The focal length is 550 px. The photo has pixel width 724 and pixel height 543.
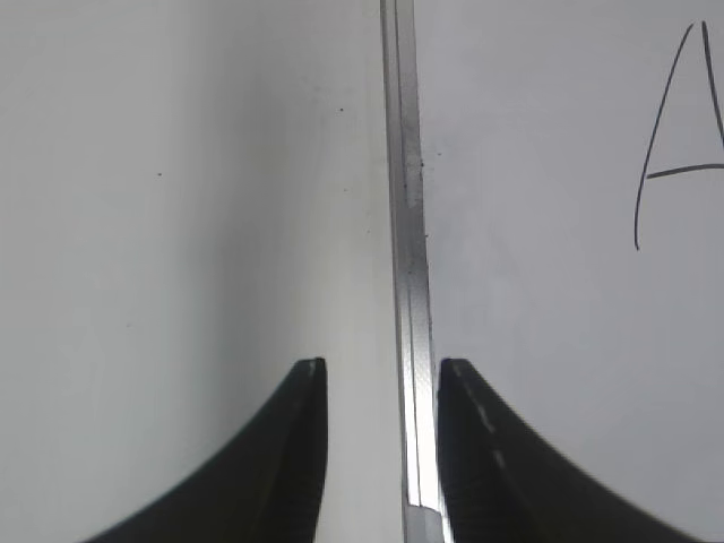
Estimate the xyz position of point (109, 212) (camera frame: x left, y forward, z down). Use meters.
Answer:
(0.151, 0.334, -0.024)

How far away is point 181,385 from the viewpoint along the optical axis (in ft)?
1.069

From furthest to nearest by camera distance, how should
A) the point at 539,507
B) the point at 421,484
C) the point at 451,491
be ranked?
the point at 421,484, the point at 451,491, the point at 539,507

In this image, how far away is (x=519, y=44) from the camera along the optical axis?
0.333 metres

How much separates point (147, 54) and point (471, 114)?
0.199 meters

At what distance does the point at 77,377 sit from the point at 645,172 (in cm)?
35.1

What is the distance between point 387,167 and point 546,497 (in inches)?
10.83

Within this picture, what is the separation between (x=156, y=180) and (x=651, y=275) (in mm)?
294

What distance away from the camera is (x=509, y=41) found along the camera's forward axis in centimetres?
33.4

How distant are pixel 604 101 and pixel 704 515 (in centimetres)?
24.1

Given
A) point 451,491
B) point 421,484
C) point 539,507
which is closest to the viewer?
point 539,507

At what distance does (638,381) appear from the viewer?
1.042ft

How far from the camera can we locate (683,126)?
1.074 ft

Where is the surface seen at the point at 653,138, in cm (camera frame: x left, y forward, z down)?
(-17.0, 32.7, -6.7)

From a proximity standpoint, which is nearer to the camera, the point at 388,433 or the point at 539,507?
the point at 539,507

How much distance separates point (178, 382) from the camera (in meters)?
0.326

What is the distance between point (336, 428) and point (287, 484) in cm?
25.2

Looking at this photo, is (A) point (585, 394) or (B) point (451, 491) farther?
(A) point (585, 394)

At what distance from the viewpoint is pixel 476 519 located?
87 millimetres

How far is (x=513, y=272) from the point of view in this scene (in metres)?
0.323

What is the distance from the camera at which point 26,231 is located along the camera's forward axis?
1.097ft

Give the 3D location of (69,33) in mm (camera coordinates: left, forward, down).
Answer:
(179, 344, -134)

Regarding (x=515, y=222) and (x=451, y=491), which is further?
(x=515, y=222)
